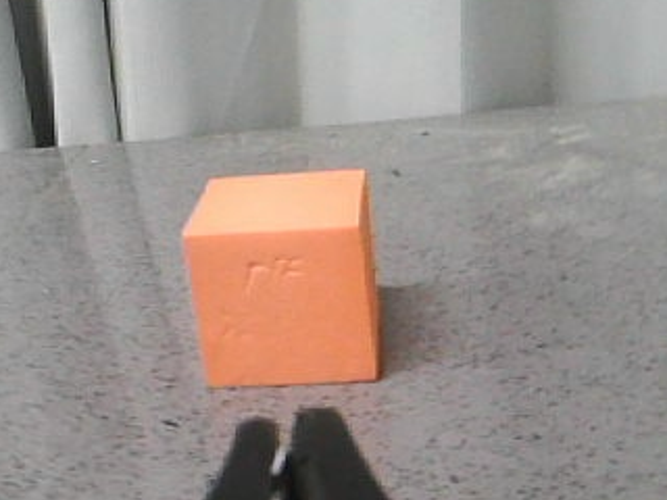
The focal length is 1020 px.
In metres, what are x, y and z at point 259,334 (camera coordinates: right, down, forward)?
(-0.026, 0.029, 0.355)

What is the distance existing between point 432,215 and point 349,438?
1.324ft

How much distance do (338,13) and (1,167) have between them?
0.240m

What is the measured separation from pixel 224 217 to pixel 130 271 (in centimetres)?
13.3

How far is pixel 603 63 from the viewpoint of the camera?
672mm

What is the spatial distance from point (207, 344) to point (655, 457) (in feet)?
0.489

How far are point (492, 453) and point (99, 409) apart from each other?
0.451 feet

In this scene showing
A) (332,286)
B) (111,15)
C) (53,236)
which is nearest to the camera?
(332,286)

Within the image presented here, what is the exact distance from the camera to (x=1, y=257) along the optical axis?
507 mm

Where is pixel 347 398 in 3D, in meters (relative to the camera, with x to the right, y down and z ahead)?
(0.004, 0.051, 0.352)

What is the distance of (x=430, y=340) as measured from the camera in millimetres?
385

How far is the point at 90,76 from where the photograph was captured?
2.191ft

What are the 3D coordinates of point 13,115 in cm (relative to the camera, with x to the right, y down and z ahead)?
(-21.8, -9.1, 68.8)

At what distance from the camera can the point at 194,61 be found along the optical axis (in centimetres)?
66.7

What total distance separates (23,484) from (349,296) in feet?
0.394

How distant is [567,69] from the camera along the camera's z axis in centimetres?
67.8

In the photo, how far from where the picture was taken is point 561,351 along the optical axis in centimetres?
37.0

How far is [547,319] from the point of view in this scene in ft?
1.289

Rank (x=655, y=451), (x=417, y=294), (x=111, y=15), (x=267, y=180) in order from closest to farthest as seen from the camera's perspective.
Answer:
(x=655, y=451) → (x=267, y=180) → (x=417, y=294) → (x=111, y=15)

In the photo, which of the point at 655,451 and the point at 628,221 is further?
the point at 628,221

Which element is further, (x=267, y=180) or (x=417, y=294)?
(x=417, y=294)

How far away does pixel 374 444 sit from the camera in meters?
0.325
